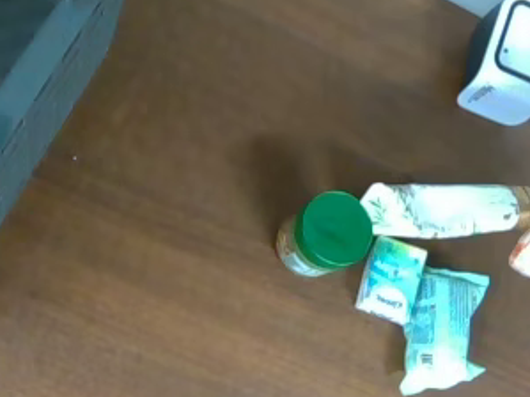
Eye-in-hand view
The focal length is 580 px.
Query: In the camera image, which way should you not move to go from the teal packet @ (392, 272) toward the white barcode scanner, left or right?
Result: left
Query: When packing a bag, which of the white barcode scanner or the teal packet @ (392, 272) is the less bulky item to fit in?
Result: the teal packet
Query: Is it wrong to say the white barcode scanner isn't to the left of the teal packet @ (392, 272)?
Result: no
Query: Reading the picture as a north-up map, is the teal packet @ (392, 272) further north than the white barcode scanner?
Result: no
